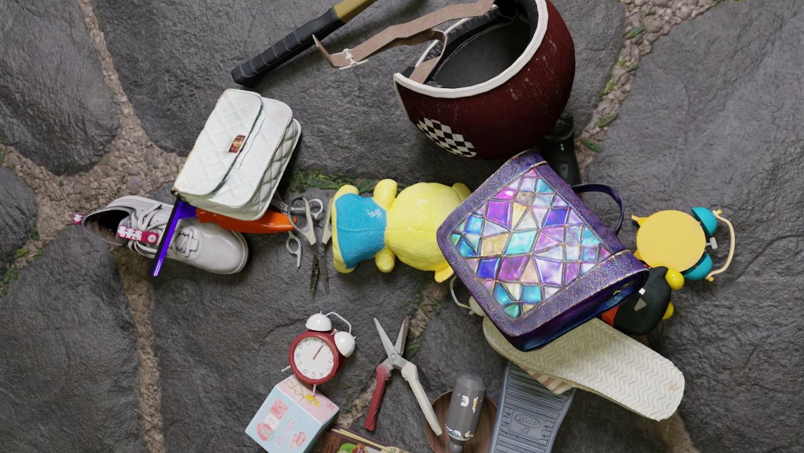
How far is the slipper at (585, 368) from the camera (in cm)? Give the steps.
Edge pixels: (484, 317), (683, 393)
True span across the view ~ 28.3 cm
Apparent span = sqrt((683 - 484)**2 + (393 - 317)**2) = 213 px
Focal length ~ 580 px
Depth = focal length * true span / apparent span = 580 * 28.3 / 213 = 77.1 cm
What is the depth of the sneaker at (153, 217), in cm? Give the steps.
Edge pixels: (86, 214), (244, 267)
True span across the view ~ 26.2 cm
Apparent span = sqrt((244 - 86)**2 + (267 - 214)**2) = 167 px
Depth = focal length * true span / apparent span = 580 * 26.2 / 167 = 91.0 cm
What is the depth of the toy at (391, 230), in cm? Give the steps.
Edge pixels: (334, 194), (470, 194)
True span across the view ~ 19.9 cm
Apparent span = 470 - 334 = 136 px
Depth = focal length * true span / apparent span = 580 * 19.9 / 136 = 84.9 cm
